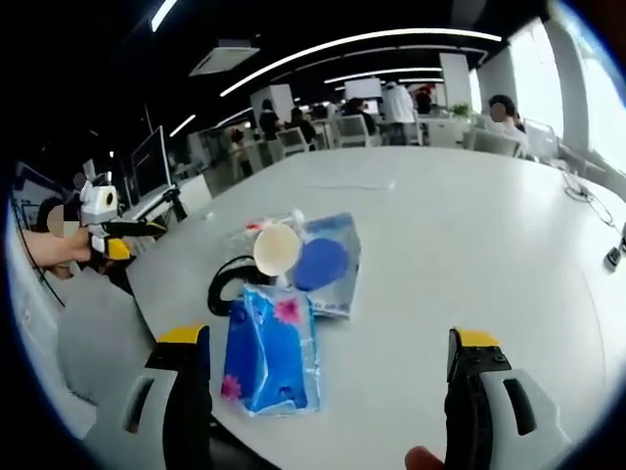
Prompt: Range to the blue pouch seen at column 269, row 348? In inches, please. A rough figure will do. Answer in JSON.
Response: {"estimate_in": 7}

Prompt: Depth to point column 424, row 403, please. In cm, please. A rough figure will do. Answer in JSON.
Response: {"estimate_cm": 13}

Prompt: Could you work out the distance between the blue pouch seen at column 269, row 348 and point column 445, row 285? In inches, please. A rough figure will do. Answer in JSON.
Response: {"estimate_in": 9}

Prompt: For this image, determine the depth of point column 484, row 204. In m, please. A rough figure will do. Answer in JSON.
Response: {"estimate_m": 0.38}

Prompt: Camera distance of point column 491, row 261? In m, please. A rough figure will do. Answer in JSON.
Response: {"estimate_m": 0.24}

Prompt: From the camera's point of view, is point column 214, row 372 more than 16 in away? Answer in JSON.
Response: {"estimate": false}

